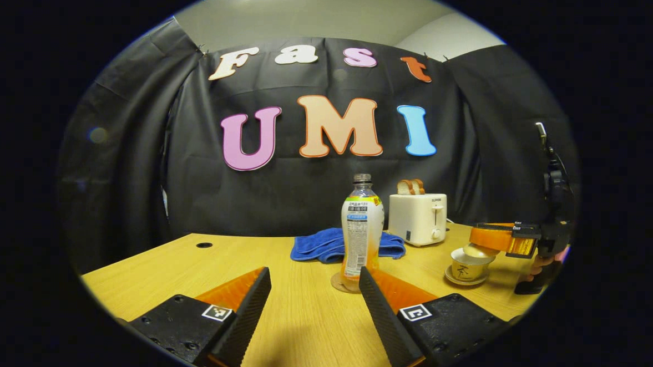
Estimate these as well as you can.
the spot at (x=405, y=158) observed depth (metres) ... 0.841
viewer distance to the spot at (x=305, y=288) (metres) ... 0.264
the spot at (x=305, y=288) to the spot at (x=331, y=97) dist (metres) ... 0.898
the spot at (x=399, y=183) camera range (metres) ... 0.655
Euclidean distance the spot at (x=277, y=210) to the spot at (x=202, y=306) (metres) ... 0.768
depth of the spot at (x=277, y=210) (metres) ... 0.800
